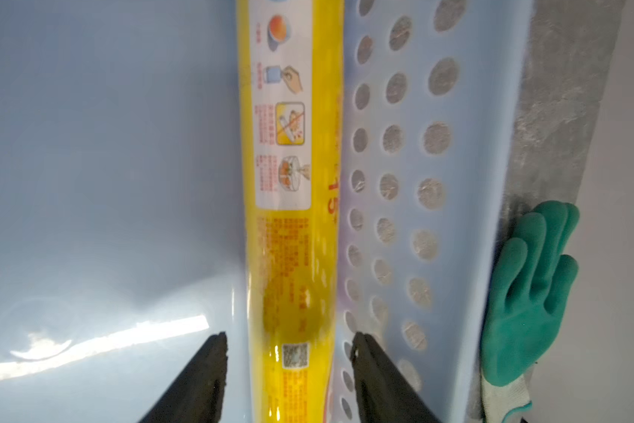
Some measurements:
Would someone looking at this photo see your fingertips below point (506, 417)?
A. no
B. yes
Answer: A
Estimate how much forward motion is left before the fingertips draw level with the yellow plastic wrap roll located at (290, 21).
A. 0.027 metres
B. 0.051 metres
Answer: A
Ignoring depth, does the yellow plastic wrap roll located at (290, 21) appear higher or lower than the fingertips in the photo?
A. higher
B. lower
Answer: A
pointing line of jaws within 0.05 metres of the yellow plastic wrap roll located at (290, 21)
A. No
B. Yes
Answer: A
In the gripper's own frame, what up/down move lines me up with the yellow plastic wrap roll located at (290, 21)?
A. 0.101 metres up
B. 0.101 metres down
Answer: A
